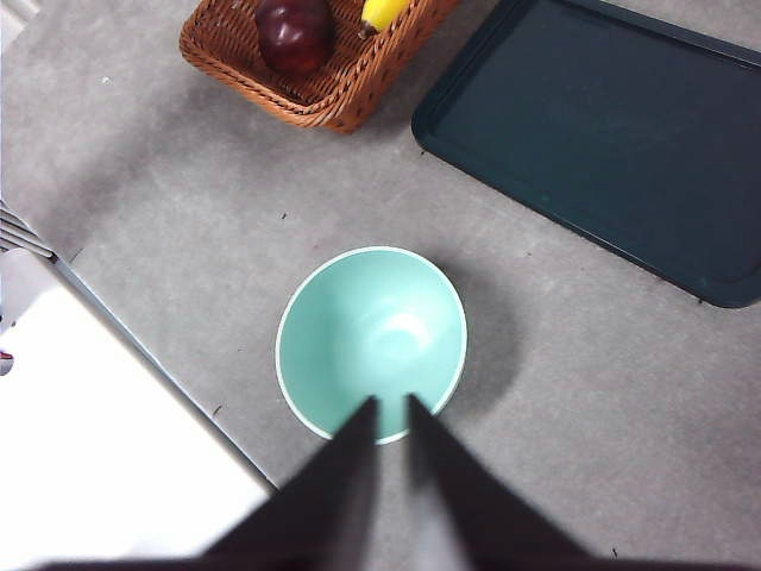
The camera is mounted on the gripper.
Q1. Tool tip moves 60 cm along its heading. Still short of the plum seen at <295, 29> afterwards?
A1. no

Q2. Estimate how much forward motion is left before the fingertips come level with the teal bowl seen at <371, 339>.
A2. 22.3 cm

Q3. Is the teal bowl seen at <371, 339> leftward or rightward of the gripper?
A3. left

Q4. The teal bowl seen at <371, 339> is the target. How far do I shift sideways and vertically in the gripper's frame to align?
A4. left 1.3 cm, down 9.6 cm

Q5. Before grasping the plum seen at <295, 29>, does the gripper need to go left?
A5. yes

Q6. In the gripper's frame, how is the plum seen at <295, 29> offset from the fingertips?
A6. left 7.4 cm, up 10.6 cm, forward 36.3 cm

